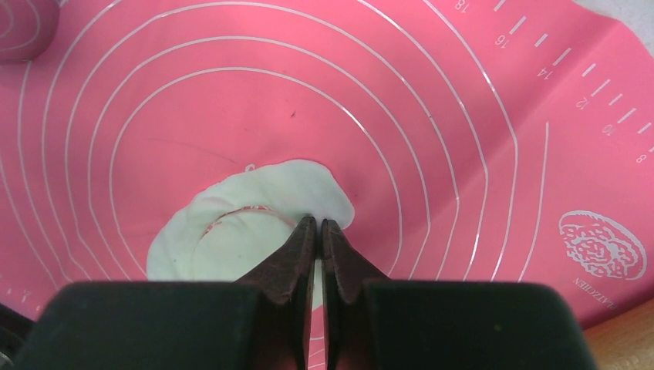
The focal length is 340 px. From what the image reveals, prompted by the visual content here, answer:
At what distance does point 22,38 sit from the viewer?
13.7cm

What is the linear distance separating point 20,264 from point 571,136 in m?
0.290

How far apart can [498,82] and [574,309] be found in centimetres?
11.6

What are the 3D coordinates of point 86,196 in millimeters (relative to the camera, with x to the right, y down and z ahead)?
(-121, 6, 169)

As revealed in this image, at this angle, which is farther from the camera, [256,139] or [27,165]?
[27,165]

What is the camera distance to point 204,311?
0.031 m

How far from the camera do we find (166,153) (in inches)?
6.05

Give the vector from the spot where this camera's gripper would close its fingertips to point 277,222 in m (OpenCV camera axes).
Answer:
(-0.019, -0.001, 0.007)

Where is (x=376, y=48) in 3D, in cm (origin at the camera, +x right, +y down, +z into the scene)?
(2.0, -5.1, 12.5)

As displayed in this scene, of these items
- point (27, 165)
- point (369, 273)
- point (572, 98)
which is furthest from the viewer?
point (27, 165)

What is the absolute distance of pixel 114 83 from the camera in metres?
0.144

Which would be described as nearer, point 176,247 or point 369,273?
point 369,273

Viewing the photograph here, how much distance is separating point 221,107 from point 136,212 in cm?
7.5

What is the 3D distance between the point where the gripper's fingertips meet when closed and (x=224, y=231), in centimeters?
4.7

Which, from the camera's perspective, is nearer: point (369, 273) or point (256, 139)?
point (369, 273)

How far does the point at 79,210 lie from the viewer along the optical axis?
0.173 m

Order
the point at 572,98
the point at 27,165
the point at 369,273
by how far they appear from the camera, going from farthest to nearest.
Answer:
the point at 27,165 → the point at 572,98 → the point at 369,273

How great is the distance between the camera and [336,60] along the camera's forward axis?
0.128 m

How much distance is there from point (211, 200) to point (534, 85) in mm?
142

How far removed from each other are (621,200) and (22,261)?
1.004 ft

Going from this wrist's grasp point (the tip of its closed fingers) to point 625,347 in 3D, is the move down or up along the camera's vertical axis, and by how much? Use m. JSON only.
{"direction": "down", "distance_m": 0.049}

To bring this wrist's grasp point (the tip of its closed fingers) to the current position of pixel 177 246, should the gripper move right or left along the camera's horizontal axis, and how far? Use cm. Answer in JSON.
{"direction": "left", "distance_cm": 7.1}

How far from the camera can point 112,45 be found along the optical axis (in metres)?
0.138

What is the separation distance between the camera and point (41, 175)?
0.552ft

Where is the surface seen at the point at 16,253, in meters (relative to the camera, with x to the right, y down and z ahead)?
(-0.179, 0.040, 0.192)

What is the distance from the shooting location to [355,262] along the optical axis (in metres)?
0.092

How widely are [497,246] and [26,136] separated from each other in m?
0.228
